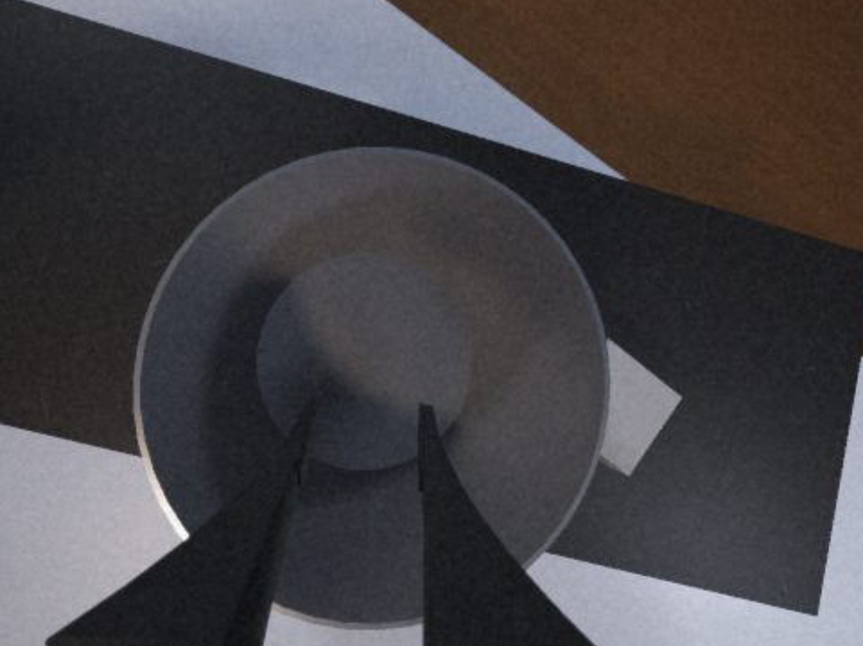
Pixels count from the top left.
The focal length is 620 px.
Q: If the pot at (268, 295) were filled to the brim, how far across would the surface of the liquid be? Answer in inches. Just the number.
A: 7.2
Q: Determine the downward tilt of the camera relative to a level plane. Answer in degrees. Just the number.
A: 82
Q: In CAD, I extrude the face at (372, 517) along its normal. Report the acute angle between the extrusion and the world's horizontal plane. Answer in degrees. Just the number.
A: 12
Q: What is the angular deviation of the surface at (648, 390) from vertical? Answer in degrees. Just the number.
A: 90
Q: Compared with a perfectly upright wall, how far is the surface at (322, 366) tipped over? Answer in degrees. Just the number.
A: 90
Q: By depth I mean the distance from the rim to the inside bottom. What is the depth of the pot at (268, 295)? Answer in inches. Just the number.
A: 5.9
